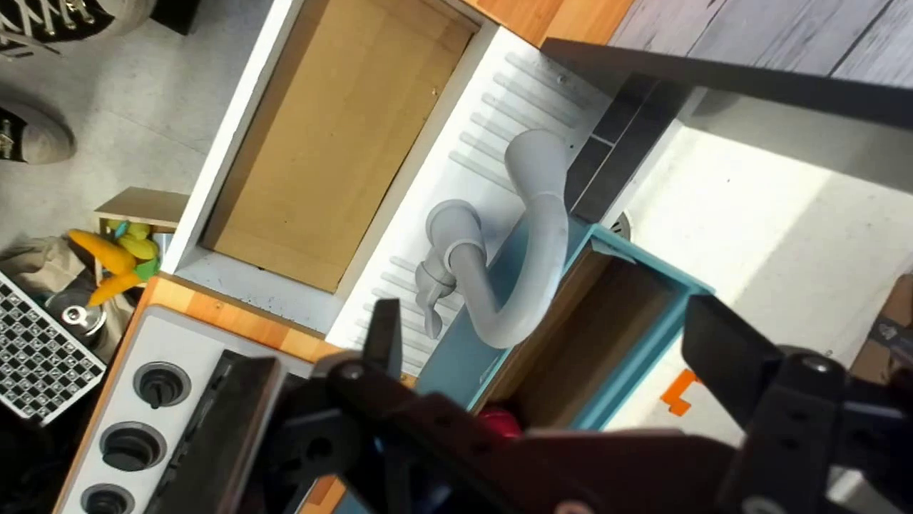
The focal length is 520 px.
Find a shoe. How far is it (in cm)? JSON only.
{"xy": [46, 140], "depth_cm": 86.2}
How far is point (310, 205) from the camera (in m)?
0.543
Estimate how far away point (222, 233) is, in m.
0.535
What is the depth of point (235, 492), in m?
0.080
